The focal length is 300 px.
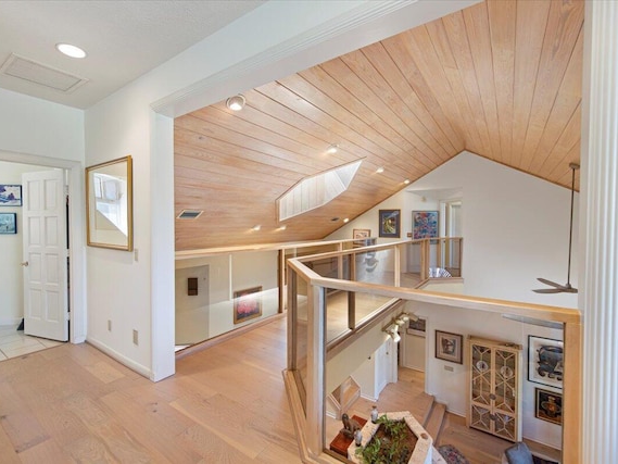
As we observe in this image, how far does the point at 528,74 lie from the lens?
199cm

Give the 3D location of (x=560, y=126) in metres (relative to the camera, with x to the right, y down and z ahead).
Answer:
(2.11, -0.88, 2.57)

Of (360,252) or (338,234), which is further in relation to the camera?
(338,234)

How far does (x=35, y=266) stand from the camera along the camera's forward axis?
327 cm

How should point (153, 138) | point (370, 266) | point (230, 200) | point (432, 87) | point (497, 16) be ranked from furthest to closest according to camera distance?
point (370, 266) > point (230, 200) > point (432, 87) > point (153, 138) > point (497, 16)

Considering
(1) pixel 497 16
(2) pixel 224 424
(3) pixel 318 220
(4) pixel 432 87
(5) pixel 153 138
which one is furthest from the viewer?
(3) pixel 318 220

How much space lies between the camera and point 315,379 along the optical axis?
5.51 ft

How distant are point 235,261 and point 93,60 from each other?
359 centimetres

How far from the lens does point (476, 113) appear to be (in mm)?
3340

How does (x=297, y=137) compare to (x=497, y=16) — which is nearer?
(x=497, y=16)

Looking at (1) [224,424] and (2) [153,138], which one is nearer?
(1) [224,424]

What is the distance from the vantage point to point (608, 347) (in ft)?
3.07

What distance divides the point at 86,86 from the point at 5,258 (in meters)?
2.85

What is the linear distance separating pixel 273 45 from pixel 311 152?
2.04 metres

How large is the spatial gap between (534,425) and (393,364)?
2.00 ft

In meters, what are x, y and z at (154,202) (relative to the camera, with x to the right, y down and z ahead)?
(-1.23, -0.23, 2.30)

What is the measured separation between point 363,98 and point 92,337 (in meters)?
3.62

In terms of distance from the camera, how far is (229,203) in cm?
379

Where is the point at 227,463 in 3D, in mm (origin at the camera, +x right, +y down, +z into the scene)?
(-443, 1251, 1581)

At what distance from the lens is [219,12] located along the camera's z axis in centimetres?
165

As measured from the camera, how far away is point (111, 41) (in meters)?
1.89

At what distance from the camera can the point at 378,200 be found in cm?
702

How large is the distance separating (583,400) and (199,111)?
2761 mm
